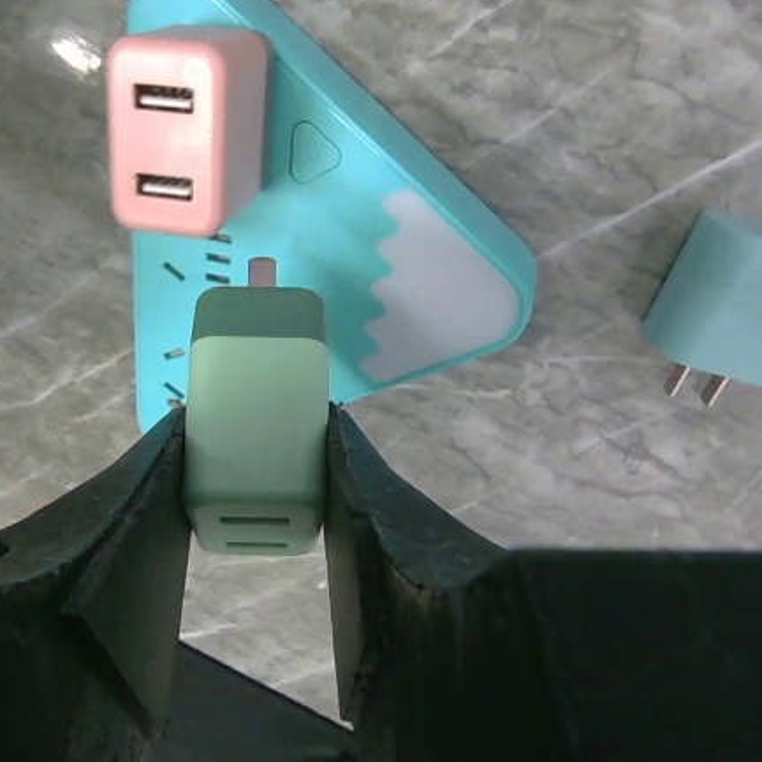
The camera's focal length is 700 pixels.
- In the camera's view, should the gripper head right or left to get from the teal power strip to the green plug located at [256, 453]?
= left
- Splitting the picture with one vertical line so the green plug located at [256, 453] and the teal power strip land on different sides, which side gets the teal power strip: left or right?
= right
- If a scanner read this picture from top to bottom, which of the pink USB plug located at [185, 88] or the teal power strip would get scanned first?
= the pink USB plug
